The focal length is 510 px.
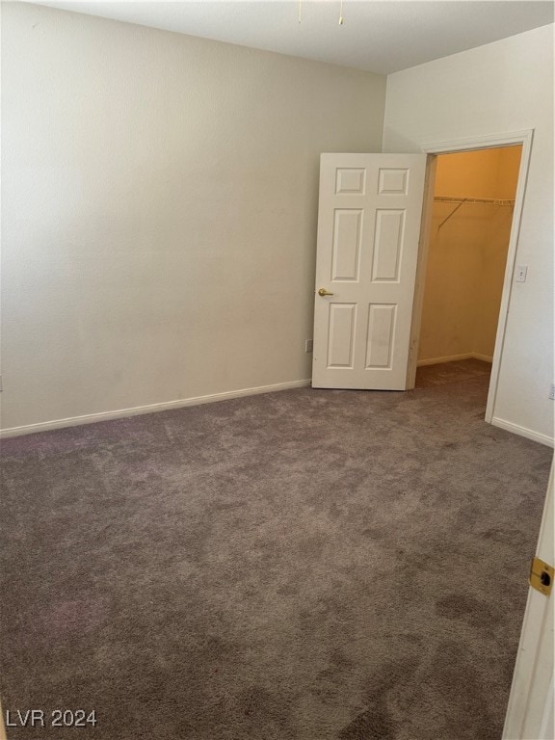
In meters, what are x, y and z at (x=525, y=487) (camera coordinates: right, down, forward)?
(1.41, 0.67, 2.90)

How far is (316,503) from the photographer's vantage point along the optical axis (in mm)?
2682

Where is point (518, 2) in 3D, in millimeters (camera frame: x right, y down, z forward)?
(1302, -1982, 2754)

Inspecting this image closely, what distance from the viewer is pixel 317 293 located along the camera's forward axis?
13.9ft

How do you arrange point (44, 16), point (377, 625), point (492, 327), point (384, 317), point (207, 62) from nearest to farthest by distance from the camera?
point (377, 625)
point (44, 16)
point (207, 62)
point (384, 317)
point (492, 327)

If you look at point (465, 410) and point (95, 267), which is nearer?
point (95, 267)

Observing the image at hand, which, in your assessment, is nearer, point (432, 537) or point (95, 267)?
point (432, 537)

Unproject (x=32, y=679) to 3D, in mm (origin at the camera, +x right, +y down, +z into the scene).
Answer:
(-788, 996, 1642)

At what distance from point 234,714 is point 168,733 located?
20cm

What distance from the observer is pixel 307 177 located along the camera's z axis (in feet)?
13.5

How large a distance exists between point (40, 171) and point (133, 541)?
2276 millimetres

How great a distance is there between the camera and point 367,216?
13.4 ft

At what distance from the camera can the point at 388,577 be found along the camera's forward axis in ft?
7.03

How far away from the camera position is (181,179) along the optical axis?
3.59 meters

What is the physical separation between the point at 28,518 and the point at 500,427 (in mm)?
3126

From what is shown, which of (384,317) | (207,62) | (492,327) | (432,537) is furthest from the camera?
(492,327)

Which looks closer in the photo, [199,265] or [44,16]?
[44,16]

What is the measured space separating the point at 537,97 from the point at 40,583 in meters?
3.85

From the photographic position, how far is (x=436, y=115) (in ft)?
12.9

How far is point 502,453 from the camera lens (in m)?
3.32

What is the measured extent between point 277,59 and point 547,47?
5.87 feet

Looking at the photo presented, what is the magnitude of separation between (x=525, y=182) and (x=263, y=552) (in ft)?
9.40

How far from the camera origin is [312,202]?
4.18 metres
